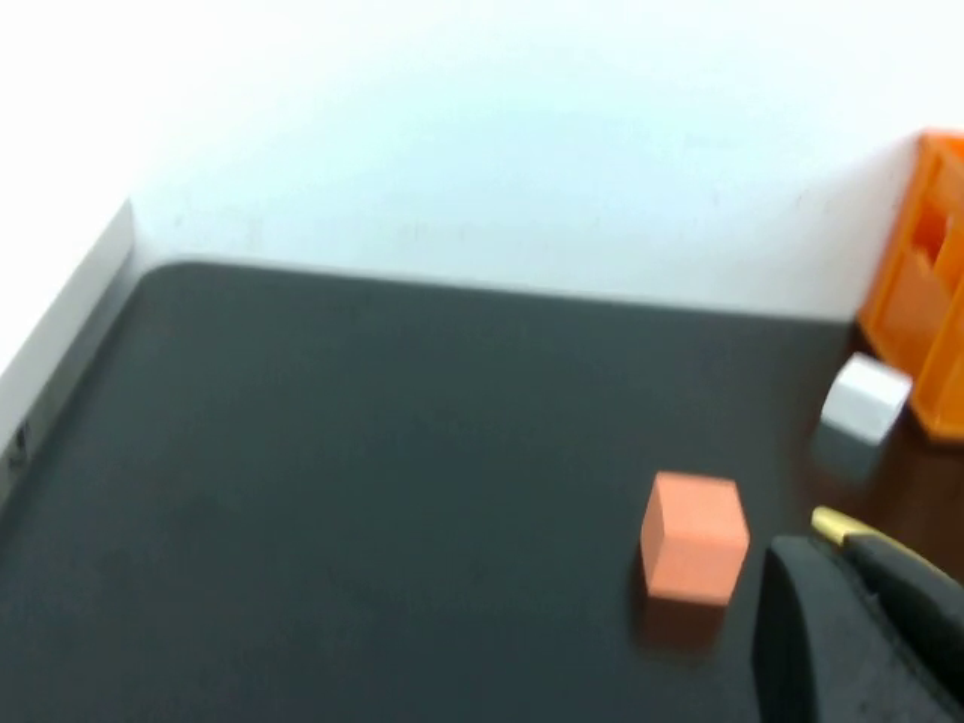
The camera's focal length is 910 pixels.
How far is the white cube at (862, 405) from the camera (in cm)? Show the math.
True size: about 4.6 cm
Edges: (848, 434), (882, 365)
Apparent size = sqrt((882 - 848)^2 + (434 - 365)^2) = 77 px
Distance from the camera = focal length * true size / apparent size = 910 * 4.6 / 77 = 54.4 cm
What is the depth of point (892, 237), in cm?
61.7
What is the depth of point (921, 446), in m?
0.53
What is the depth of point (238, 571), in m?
0.40
